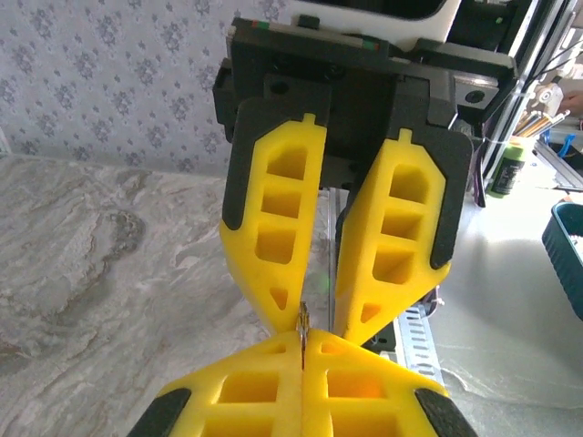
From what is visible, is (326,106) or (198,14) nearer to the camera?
(326,106)

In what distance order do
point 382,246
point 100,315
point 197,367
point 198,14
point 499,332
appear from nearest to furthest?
point 382,246, point 197,367, point 100,315, point 499,332, point 198,14

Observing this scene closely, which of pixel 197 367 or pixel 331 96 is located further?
pixel 197 367

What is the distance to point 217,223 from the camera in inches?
22.95

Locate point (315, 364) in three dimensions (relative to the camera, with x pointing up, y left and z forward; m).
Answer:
(-0.029, -0.004, 0.072)

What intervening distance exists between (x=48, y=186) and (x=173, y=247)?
28.9 centimetres

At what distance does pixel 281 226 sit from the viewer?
3.93 inches

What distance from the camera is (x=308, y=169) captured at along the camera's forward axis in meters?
0.102

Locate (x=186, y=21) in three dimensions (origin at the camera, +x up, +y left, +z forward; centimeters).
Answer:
(33.9, 18.8, 60.7)

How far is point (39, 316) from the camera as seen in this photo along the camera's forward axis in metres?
0.419

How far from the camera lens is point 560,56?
1.869 ft

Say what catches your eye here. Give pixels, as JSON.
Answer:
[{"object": "keyring", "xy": [302, 319]}]

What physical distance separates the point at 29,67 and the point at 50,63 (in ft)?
0.151

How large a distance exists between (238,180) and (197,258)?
0.441 metres

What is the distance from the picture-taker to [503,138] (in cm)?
65.2

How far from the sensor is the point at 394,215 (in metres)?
0.104

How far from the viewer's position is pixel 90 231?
0.542 meters

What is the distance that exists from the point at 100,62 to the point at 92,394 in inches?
22.81
